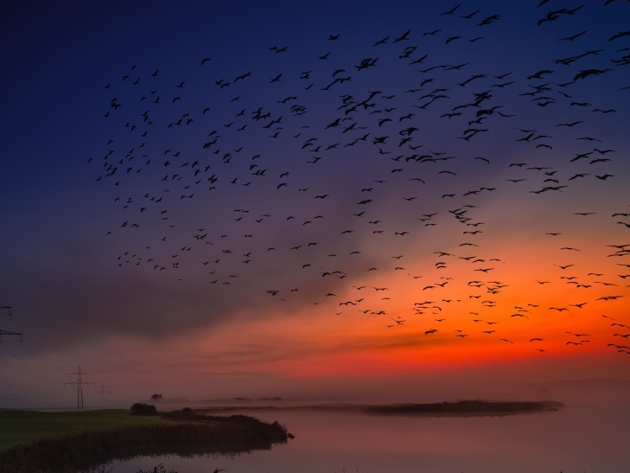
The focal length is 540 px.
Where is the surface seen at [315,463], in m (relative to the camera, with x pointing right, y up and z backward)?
(-0.09, -20.82, -49.20)

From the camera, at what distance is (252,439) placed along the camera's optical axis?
234 ft

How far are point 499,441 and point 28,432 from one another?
57.0 m

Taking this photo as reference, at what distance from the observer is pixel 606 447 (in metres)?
68.5

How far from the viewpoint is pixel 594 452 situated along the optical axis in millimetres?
63092

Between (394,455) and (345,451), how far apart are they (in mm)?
6517

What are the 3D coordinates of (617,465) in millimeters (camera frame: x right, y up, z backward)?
(27618, -21126, -51819)

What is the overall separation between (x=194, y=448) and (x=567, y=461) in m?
38.7

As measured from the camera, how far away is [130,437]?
5814 centimetres

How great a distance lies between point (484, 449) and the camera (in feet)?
206

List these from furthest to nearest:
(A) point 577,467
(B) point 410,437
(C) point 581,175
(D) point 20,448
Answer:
(B) point 410,437 → (A) point 577,467 → (D) point 20,448 → (C) point 581,175

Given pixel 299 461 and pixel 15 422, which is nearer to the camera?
pixel 299 461

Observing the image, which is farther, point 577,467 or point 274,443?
point 274,443

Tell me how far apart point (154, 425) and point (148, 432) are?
5.31m

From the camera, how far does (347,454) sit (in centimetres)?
5759

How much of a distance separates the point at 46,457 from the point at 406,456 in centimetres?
3412

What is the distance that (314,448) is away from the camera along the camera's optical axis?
62.9m

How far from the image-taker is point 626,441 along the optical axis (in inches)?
2936

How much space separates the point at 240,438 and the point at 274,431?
725 cm

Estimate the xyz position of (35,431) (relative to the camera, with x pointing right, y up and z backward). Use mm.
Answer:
(-30289, -21118, -55470)

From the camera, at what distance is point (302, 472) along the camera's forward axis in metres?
41.6

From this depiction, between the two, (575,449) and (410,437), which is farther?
(410,437)

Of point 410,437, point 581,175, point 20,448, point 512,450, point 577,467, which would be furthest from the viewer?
point 410,437
